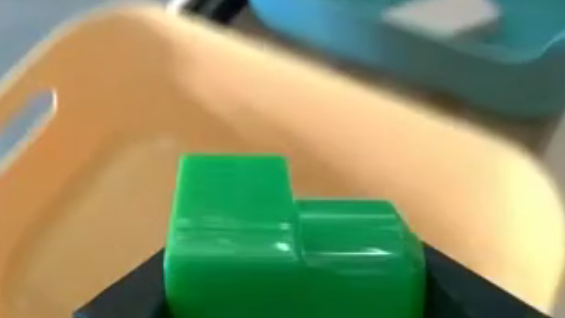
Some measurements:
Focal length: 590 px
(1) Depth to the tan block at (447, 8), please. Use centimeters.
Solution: about 31.6 centimeters
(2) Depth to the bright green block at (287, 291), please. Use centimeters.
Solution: about 8.0 centimeters
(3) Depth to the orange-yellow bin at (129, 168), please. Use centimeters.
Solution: about 29.0 centimeters
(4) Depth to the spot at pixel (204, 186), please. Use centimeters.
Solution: about 9.5 centimeters
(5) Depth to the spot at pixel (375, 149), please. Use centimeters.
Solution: about 23.0 centimeters
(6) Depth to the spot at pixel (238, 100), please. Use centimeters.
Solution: about 25.5 centimeters
